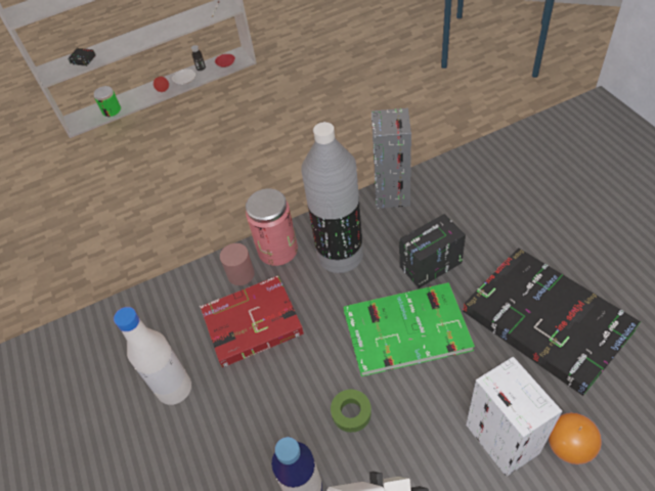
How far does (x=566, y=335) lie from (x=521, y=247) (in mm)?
203

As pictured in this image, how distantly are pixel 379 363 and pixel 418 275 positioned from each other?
0.172m

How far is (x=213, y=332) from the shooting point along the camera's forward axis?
1.047 meters

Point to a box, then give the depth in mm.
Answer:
[392, 157], 1104 mm

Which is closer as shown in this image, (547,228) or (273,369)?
(273,369)

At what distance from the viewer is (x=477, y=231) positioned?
1157 millimetres

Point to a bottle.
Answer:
[154,358]

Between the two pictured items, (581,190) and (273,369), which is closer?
(273,369)

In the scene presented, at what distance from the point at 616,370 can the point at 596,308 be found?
0.102 m

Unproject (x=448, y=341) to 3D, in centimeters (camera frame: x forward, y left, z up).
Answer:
(100.8, -19.9, -15.7)

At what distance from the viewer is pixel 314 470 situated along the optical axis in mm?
818

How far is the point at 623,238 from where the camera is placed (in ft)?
3.662

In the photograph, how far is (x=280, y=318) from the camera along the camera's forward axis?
1052 mm

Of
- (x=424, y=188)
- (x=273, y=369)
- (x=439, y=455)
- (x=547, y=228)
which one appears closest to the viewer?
(x=439, y=455)

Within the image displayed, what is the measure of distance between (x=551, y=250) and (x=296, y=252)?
18.32 inches

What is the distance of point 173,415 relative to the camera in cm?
98.9

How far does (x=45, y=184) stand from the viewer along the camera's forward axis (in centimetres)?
247.5

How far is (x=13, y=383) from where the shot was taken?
105.3 centimetres

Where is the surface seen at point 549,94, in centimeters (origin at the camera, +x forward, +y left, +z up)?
(250.8, -90.0, 61.3)
